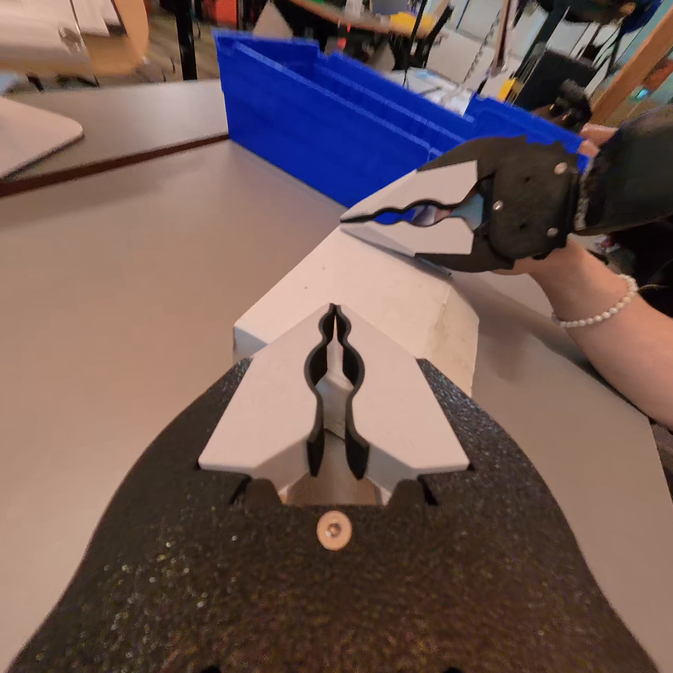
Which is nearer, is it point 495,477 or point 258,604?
point 258,604

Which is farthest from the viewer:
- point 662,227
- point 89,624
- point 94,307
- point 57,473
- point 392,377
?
point 662,227

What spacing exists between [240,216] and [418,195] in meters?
0.187

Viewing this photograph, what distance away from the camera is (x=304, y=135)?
0.333 metres

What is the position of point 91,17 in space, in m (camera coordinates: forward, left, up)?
(0.207, 0.179, 0.234)

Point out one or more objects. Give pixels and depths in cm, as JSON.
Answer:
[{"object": "shut white mailer box", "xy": [367, 291], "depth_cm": 19.6}, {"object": "grey table", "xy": [127, 291], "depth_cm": 20.9}]

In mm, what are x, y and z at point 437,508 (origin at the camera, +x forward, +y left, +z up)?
(55, -20, -34)

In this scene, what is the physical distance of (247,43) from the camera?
0.345 meters

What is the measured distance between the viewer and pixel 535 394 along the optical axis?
10.05 inches

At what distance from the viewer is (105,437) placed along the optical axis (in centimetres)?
15.2

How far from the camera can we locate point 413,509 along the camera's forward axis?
0.053 meters

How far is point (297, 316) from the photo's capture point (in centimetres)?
16.6

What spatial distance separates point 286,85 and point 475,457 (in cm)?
39.3

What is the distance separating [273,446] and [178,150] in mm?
429

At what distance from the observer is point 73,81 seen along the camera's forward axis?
176.3cm

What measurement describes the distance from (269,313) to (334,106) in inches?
10.37

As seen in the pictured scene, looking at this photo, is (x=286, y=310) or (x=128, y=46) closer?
(x=286, y=310)

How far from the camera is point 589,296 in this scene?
25.4 cm
